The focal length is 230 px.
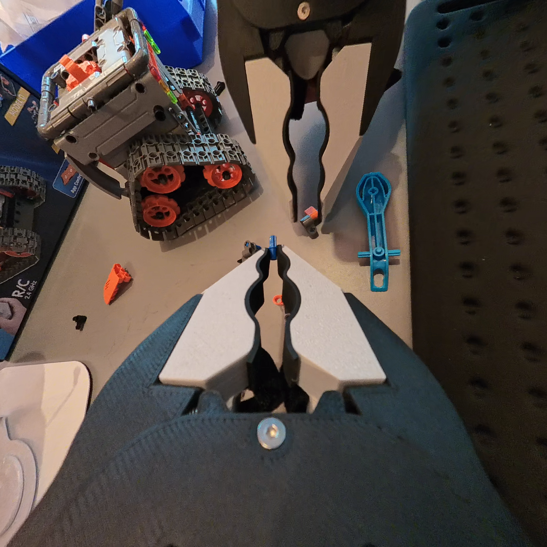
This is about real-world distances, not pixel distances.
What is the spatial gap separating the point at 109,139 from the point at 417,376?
0.240 meters

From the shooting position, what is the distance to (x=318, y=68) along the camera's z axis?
0.142 metres

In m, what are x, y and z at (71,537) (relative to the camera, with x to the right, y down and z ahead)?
(-0.032, 0.042, 0.037)

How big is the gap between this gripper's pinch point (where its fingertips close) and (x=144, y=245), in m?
0.185

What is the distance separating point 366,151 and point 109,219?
12.27 inches

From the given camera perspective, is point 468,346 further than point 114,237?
No

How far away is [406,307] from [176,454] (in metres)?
0.162

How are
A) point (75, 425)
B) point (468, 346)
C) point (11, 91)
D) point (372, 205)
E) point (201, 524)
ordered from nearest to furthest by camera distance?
1. point (201, 524)
2. point (468, 346)
3. point (372, 205)
4. point (75, 425)
5. point (11, 91)

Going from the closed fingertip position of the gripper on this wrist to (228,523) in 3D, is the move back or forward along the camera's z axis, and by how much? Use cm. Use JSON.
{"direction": "back", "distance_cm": 11.4}

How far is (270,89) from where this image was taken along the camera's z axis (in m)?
0.132

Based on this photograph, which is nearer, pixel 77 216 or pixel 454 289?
pixel 454 289

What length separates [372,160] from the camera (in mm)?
201

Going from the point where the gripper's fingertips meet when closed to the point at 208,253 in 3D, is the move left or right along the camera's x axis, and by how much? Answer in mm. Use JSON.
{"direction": "left", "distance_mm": 66}

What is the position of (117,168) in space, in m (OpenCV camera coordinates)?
(-0.139, -0.094, 0.205)

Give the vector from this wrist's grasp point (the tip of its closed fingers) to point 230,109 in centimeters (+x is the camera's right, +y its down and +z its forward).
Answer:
(-5.2, -18.6, 13.0)

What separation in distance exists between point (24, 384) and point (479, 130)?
485 millimetres

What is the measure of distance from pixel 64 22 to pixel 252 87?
1.084ft

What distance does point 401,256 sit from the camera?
172 mm

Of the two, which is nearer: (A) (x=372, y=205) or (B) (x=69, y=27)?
(A) (x=372, y=205)

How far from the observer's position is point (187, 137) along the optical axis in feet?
0.643

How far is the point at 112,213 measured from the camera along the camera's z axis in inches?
11.74

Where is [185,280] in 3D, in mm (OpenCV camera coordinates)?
(-88, 7, 229)

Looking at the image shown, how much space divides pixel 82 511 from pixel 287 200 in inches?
6.62

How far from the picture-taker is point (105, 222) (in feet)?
0.974

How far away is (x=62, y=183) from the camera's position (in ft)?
1.008

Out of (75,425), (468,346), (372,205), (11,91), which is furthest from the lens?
(11,91)

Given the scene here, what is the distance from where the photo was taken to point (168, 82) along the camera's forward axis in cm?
21.5
